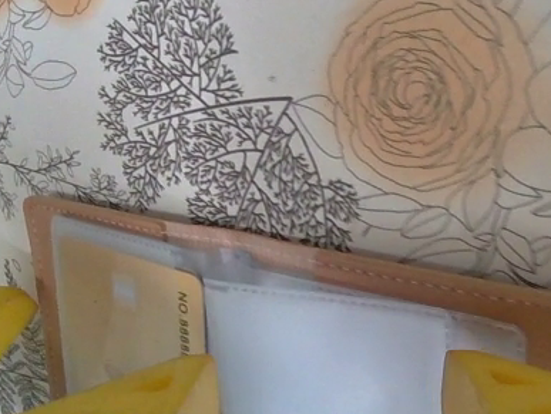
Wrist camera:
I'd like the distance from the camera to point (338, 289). 11.9 cm.
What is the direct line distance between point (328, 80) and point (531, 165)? 4.4 cm.
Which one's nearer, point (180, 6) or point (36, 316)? Point (180, 6).
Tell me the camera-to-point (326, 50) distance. 11.2 cm.
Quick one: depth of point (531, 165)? 9.5 cm.
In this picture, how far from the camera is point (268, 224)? 13.2 cm.
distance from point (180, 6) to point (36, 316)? 12.2 cm.
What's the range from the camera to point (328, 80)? 11.4 cm.
